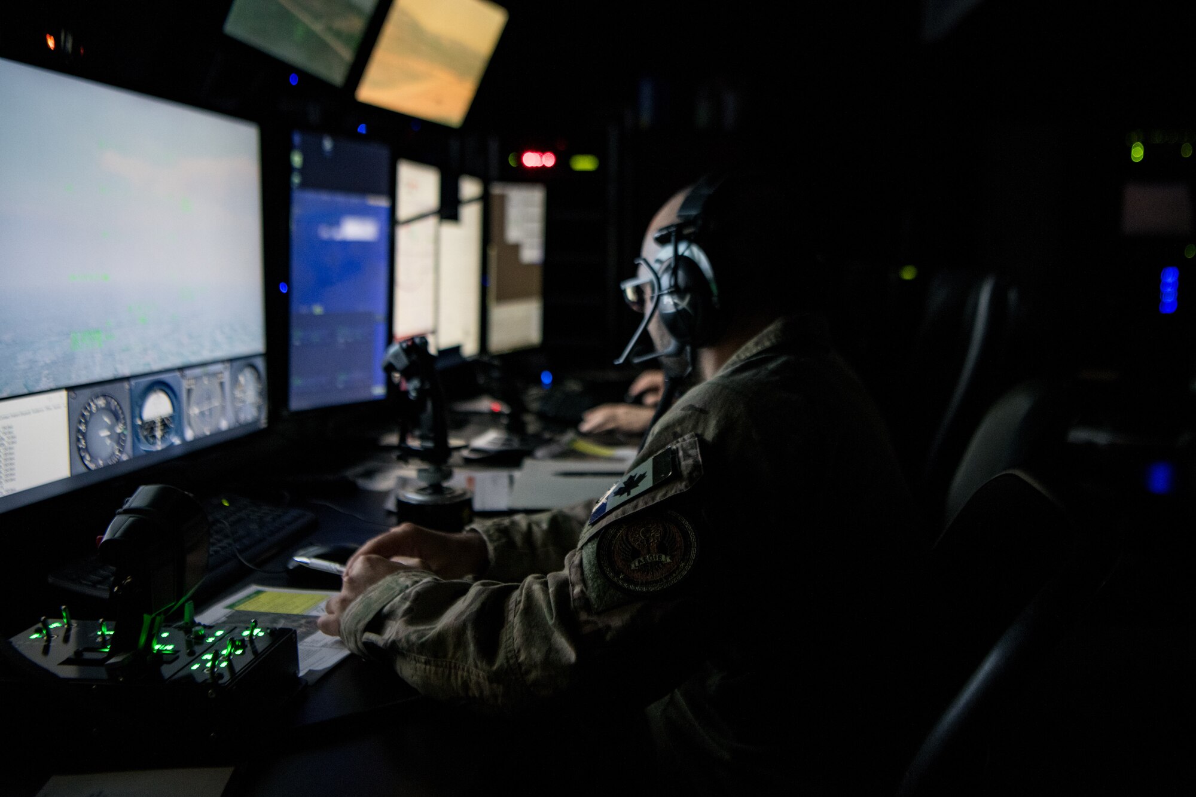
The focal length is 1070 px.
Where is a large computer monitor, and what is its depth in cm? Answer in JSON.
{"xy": [337, 272], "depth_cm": 195.8}
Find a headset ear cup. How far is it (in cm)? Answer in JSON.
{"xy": [689, 304], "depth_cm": 131.0}
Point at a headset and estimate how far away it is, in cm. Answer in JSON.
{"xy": [682, 280], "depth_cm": 130.4}
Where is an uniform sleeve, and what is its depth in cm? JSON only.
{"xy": [552, 613], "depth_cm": 107.9}
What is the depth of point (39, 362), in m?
1.232
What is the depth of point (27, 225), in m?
1.215
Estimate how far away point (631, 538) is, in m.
1.072
